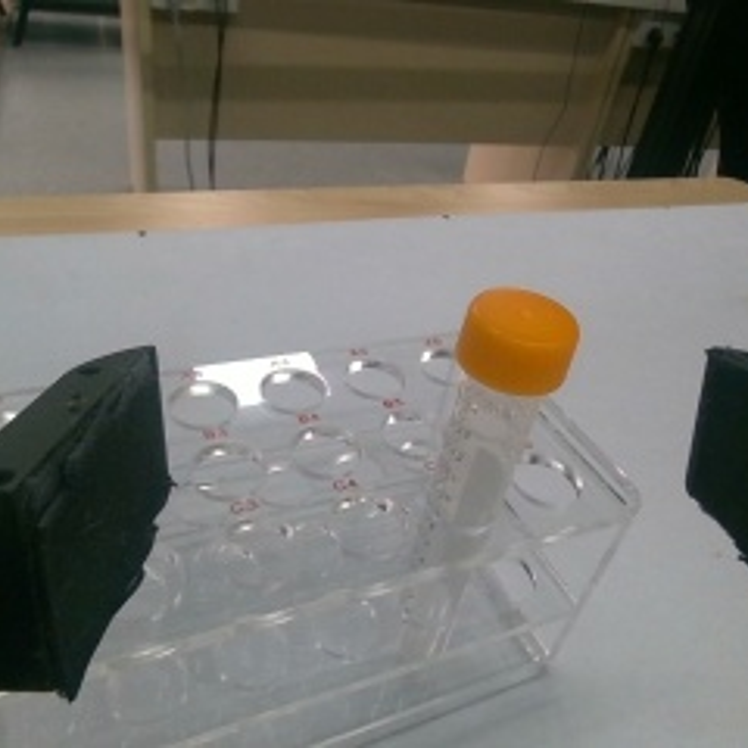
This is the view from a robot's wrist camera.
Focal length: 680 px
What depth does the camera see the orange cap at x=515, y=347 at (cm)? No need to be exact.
12
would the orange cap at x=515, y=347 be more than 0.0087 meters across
Yes.
